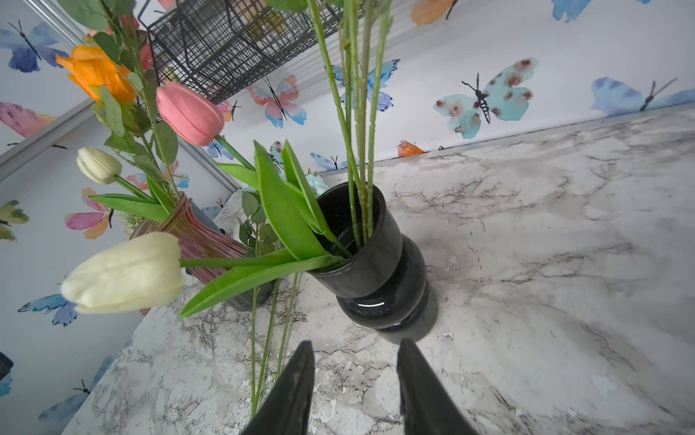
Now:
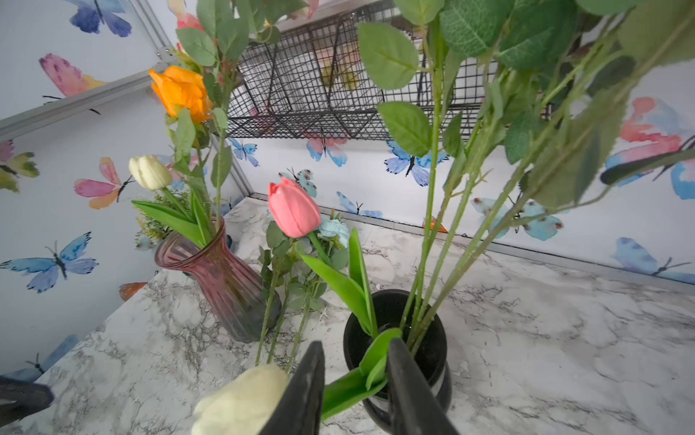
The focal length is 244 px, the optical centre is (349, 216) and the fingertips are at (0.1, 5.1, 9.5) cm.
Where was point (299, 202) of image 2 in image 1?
[186, 99]
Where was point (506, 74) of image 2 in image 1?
out of view
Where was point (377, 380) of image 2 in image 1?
[307, 252]
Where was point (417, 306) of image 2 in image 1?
[359, 189]
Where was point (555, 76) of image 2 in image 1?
out of view
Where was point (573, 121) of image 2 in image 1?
out of view
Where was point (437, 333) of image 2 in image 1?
[380, 206]
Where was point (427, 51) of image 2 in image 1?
out of view
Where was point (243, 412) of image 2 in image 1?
[113, 261]
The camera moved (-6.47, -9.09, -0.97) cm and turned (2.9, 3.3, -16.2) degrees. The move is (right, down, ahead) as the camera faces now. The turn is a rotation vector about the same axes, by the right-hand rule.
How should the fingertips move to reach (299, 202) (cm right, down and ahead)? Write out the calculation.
Match in image 1: (186, 99)
Lens distortion: small
Without the rotation = (186, 99) rotated by (-2.9, -3.3, 16.2) degrees = (208, 67)
Disparity in y = 67 − 202 = -135 px
Pixels from centre = 67 − 216 = -149 px
Depth = (focal length × move down − pixels from centre × move ahead) / disparity = (244 × (-9.09) − (-149) × (-0.97)) / (-135) = (-2217.96 − 144.53) / (-135) = -2362.49 / (-135) = 17.5 cm
Right of the camera = (x − centre x) × depth / focal length = (299 − 349) × 17.5 / 244 = -3.6 cm
Down from the camera = (y − centre y) × depth / focal length = (202 − 216) × 17.5 / 244 = -1.0 cm
Offset = (right, down, depth) − fingertips = (-3.6, -1.0, 17.5) − (0.1, 5.1, 9.5) = (-3.7, -6.1, 8.0) cm
Would the fingertips close on that exact spot? no
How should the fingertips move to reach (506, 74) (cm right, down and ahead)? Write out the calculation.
Match in image 1: out of view, so can't triangulate
Depth by eye ≈ 16.5 cm
Right of the camera ≈ 10.7 cm
Down from the camera ≈ -9.0 cm
Offset = (right, down, depth) − fingertips = (10.7, -9.0, 16.5) − (0.1, 5.1, 9.5) = (10.6, -14.1, 7.0) cm
Would the fingertips close on that exact spot? no
